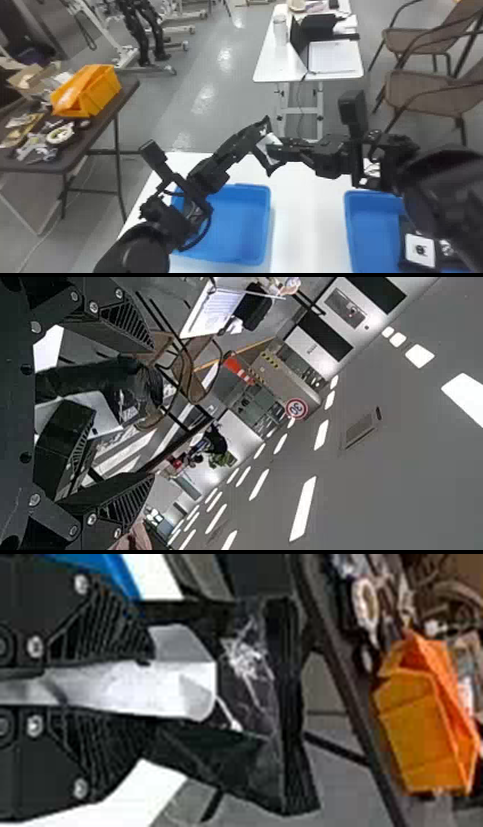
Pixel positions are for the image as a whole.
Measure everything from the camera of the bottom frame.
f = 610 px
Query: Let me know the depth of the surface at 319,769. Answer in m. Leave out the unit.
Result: 2.810
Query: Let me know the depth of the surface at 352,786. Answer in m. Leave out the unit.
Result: 3.128
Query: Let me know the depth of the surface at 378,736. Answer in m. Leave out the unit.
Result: 1.357
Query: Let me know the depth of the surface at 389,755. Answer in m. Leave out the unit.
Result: 1.384
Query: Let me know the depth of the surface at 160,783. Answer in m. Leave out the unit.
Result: 0.683
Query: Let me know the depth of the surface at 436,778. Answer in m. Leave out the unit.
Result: 1.362
